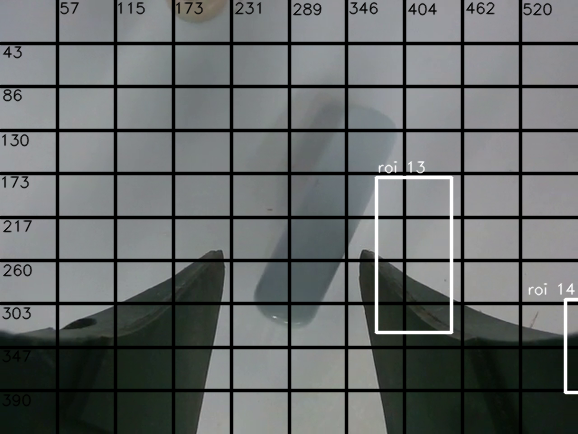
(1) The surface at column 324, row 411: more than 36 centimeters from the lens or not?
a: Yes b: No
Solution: b
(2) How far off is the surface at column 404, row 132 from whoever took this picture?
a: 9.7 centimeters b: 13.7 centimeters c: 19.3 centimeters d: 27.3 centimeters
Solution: c
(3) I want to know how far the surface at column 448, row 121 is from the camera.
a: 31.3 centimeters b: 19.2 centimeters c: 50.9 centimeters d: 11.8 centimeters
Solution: b
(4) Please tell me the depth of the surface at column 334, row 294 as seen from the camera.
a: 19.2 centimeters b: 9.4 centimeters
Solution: a
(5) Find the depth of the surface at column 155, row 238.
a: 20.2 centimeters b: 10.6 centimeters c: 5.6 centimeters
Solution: a
